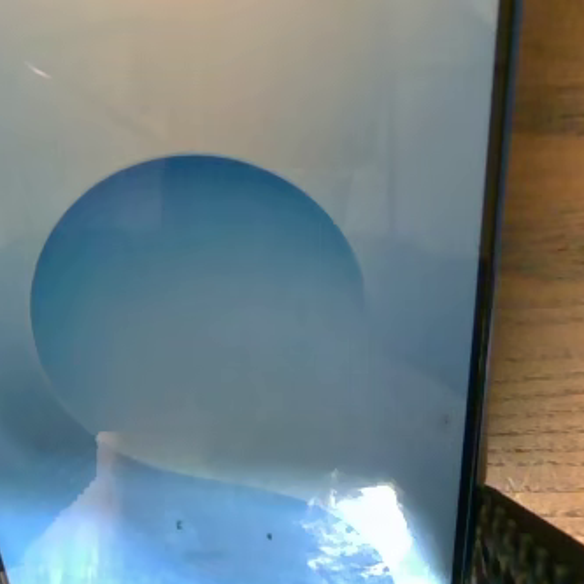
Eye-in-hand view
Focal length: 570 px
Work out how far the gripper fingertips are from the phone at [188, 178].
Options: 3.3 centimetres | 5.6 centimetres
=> 5.6 centimetres
